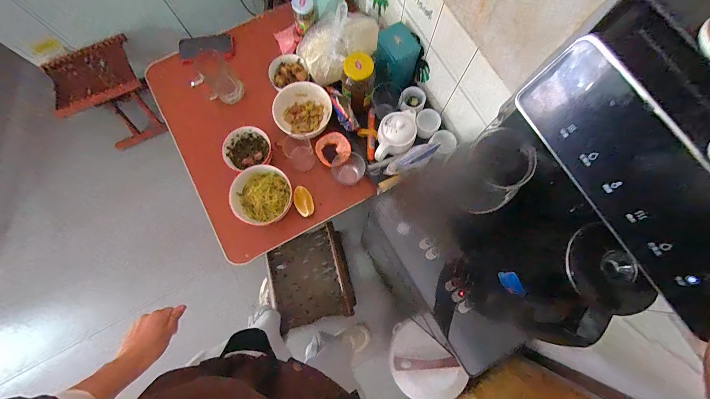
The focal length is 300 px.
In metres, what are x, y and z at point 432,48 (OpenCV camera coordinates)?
(0.178, -0.349, 0.690)

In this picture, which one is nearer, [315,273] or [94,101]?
[315,273]

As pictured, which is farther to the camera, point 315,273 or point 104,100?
point 104,100

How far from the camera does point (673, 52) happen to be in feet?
0.87

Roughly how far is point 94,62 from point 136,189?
55.7cm

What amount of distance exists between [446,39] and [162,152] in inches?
52.07

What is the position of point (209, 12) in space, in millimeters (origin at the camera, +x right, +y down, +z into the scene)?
(-647, -831, 1330)

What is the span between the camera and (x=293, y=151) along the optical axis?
0.77 metres

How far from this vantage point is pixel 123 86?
3.730 ft

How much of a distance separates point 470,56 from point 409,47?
0.613 ft

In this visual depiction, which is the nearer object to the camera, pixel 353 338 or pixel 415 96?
pixel 415 96

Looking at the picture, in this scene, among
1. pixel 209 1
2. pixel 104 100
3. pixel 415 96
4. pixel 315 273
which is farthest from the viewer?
pixel 209 1

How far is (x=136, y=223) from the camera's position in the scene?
1.39 meters

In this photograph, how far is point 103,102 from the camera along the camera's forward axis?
3.650 feet

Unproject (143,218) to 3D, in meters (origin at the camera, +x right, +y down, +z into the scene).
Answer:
(-0.980, 0.089, 1.389)

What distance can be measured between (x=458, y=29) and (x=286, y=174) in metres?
0.50

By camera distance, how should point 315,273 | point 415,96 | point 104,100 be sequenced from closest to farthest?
point 415,96 → point 315,273 → point 104,100

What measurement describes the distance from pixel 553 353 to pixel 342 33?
3.002 feet

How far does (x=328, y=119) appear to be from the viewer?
0.80 metres

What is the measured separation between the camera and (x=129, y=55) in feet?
3.80

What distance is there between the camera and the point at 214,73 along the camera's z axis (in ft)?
2.61

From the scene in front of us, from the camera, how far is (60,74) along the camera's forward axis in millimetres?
1039

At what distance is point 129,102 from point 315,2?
877 mm
